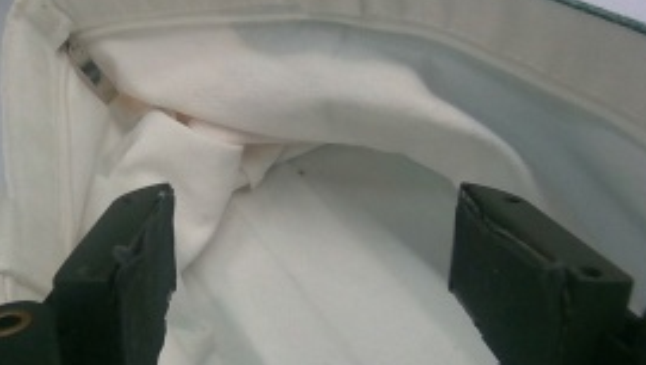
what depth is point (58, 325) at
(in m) I'd say 0.067 meters.
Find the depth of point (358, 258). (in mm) It's roughly 227 millimeters from the lens.
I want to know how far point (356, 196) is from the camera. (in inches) 9.8 inches.
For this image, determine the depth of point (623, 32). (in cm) It's roughly 14.5 centimeters from the lens.
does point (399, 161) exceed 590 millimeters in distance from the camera no
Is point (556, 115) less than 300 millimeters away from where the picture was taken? yes
